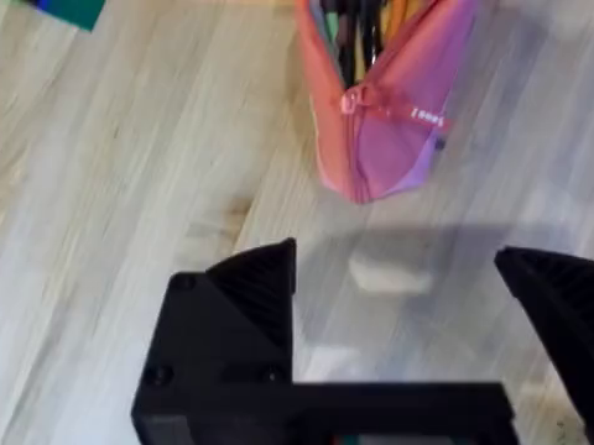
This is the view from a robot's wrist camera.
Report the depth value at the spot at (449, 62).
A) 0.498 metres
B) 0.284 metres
B
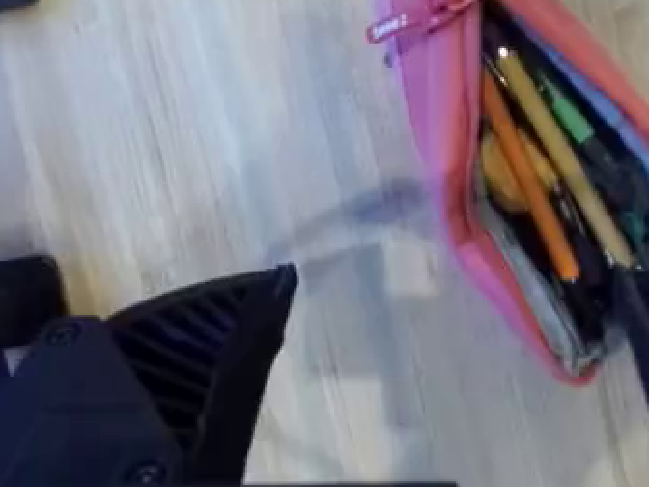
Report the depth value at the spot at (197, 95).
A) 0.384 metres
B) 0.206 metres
A
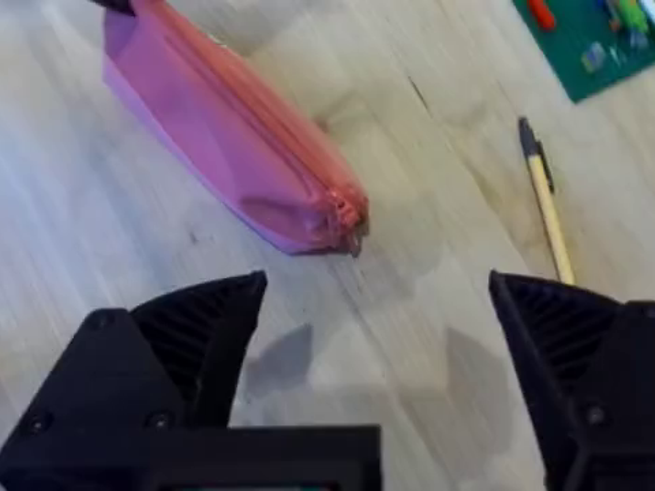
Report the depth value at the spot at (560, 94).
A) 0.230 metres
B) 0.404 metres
B
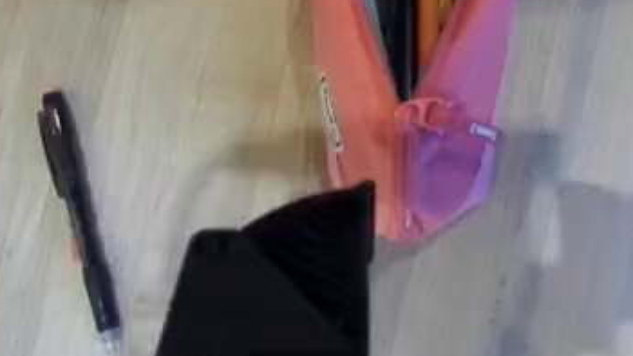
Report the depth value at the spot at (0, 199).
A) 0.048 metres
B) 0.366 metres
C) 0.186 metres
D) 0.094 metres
B
